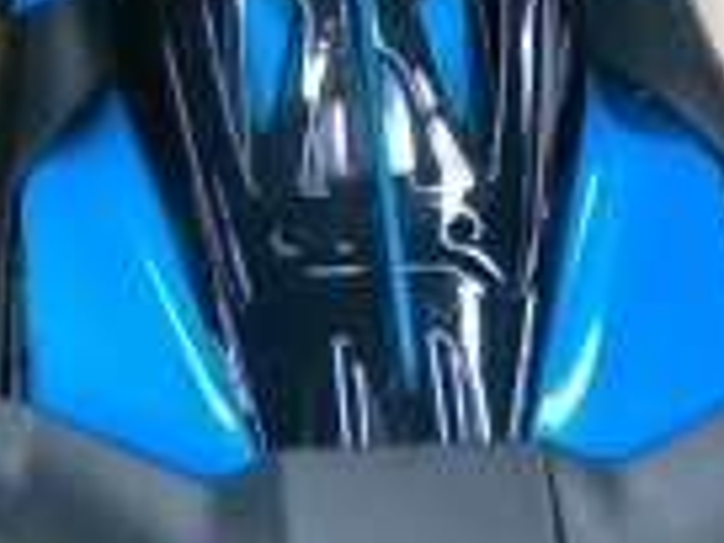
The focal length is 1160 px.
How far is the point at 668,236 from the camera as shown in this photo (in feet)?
0.273

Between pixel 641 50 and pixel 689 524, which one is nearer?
pixel 689 524

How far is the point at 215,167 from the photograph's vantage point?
0.288 feet

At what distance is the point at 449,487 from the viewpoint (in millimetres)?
73

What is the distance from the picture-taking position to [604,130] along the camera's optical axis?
0.092m

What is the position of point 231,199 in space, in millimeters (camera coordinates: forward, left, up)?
(87, 10, 5)

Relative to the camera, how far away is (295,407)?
0.080 meters

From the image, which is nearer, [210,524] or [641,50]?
[210,524]

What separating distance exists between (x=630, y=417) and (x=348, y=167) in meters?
0.027

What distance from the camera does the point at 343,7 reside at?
0.302ft

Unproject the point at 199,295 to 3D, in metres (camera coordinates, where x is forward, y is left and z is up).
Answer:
(0.083, 0.012, -0.002)

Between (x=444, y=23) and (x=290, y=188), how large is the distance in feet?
0.062

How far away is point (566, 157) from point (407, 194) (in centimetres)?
1.3

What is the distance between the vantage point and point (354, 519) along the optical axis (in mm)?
72

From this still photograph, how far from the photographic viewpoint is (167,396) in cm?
7.6

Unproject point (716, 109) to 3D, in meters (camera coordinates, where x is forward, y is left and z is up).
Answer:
(0.087, -0.026, 0.012)

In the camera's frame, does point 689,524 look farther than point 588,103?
No

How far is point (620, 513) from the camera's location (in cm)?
7.2

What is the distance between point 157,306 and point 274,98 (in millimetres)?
20
